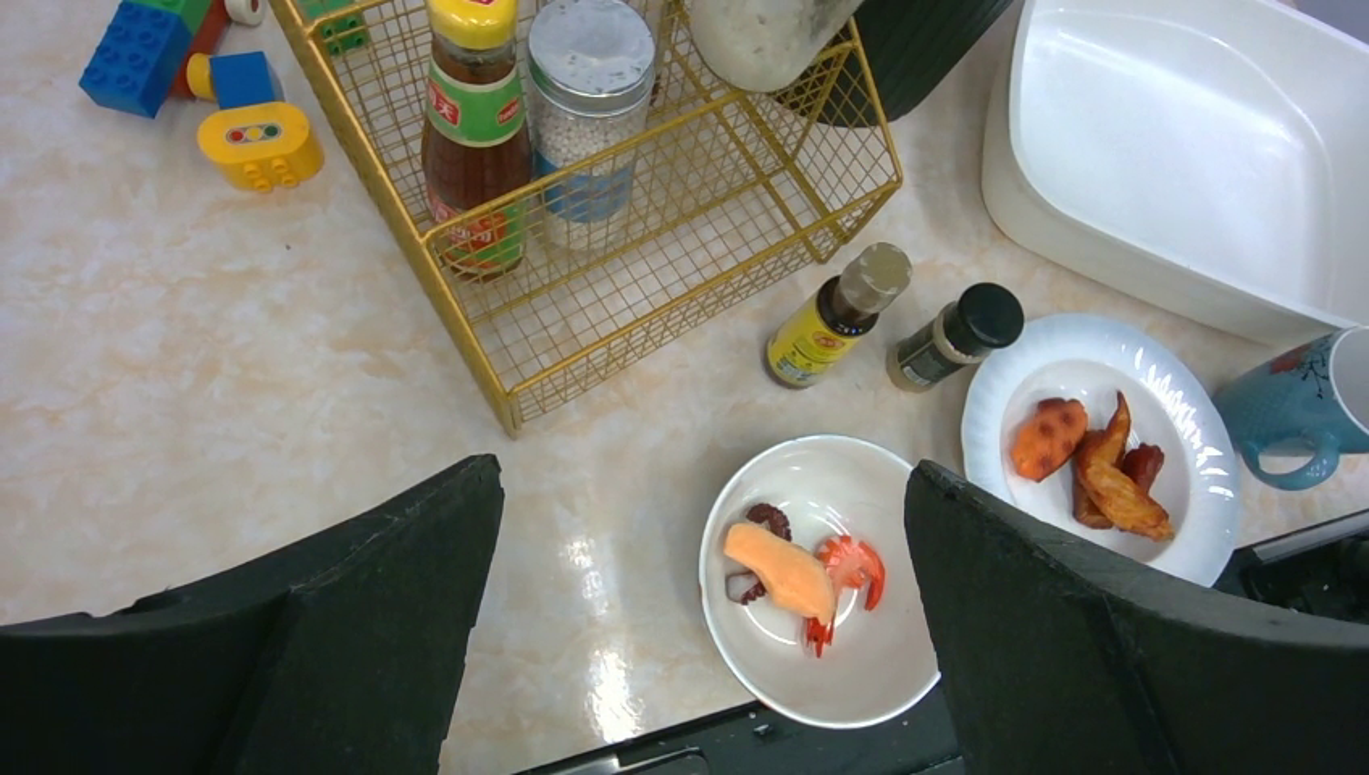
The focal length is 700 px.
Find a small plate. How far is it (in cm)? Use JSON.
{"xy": [1080, 356], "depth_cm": 49.3}
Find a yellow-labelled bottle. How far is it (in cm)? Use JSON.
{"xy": [814, 338], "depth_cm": 40.3}
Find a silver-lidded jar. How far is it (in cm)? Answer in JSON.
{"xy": [591, 47], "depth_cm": 30.4}
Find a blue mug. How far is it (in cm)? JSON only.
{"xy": [1295, 404], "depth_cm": 46.4}
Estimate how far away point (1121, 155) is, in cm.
59.3
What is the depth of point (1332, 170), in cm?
60.8
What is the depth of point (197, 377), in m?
0.413
